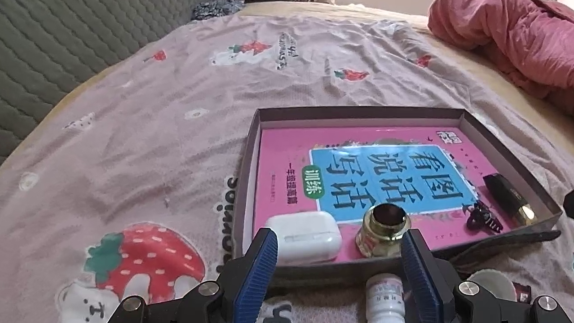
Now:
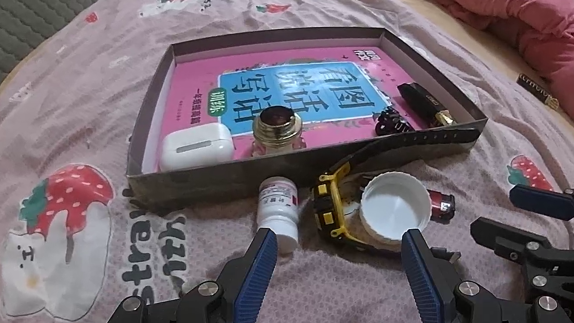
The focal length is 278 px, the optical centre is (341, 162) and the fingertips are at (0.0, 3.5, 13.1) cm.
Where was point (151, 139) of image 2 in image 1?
[248, 216]
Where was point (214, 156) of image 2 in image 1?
[324, 250]
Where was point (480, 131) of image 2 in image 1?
[557, 227]
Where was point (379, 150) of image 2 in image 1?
[476, 250]
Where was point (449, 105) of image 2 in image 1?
[530, 198]
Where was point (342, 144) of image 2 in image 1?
[448, 248]
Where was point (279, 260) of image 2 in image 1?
out of view
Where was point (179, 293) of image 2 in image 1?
out of view
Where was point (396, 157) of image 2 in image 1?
[486, 252]
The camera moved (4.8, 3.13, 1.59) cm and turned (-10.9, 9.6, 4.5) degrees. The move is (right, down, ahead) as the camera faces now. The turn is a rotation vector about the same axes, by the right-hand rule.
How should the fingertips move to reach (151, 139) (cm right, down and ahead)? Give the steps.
Match in image 1: (248, 216)
Lens distortion: too large to triangulate
Estimated depth ≈ 19.4 cm
Right of the camera ≈ -16.1 cm
Down from the camera ≈ -1.9 cm
From the fingertips = (right, down, depth) − fingertips = (-16.1, -1.9, 19.4) − (0.0, 3.5, 13.1) = (-16.1, -5.4, 6.3) cm
Is that point where the fingertips would close? no
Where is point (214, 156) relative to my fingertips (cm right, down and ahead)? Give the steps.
Match in image 1: (324, 250)
Lens distortion: too large to triangulate
Estimated depth ≈ 17.9 cm
Right of the camera ≈ -8.9 cm
Down from the camera ≈ -0.5 cm
From the fingertips = (right, down, depth) − fingertips = (-8.9, -0.5, 17.9) − (0.0, 3.5, 13.1) = (-8.9, -4.0, 4.8) cm
Is that point where the fingertips would close? no
